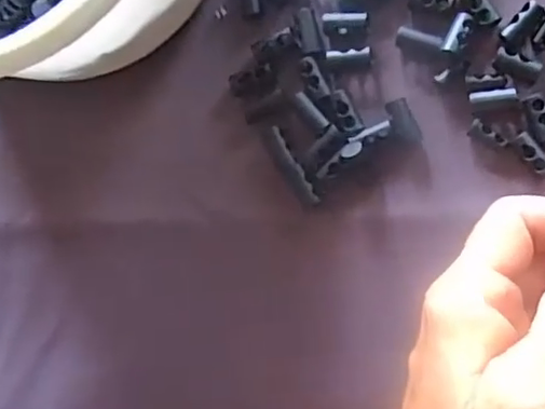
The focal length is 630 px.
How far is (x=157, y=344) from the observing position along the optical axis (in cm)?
28.1

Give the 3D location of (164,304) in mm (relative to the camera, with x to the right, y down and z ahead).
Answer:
(-43, 41, 281)

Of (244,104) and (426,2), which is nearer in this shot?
(426,2)

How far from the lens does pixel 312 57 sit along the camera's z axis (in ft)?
0.826

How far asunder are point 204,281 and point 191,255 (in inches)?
0.48

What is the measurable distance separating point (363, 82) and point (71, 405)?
18.5cm

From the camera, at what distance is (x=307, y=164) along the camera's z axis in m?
0.252

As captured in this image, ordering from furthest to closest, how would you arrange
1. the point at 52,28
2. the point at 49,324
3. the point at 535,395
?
the point at 49,324, the point at 52,28, the point at 535,395

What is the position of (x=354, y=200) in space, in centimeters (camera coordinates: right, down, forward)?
(3.4, -0.2, 25.2)

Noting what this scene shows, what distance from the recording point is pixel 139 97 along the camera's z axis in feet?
0.914

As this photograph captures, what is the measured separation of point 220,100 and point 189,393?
12.2 centimetres

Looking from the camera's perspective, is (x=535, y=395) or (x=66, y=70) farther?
(x=66, y=70)

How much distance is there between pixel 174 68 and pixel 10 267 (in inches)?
4.52

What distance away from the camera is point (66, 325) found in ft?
0.975

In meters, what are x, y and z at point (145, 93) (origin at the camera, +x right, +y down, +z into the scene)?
(-0.052, -0.047, 0.277)

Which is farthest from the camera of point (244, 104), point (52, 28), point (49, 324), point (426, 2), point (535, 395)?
point (49, 324)

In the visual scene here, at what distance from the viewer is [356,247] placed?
0.837 ft

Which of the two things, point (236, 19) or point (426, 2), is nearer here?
point (426, 2)

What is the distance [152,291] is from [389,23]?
14.9cm

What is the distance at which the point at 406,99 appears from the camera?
244 mm

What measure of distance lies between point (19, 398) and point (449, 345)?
0.199 metres

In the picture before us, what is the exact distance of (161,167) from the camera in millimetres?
279

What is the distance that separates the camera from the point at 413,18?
0.245 m
